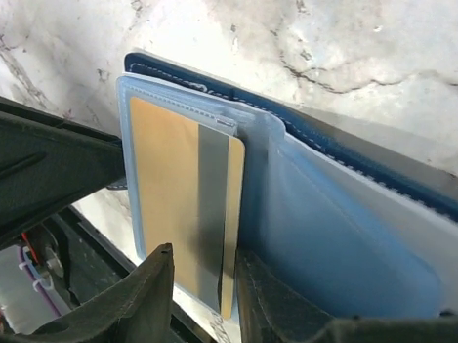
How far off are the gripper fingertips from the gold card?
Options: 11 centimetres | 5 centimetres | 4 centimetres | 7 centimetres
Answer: 4 centimetres
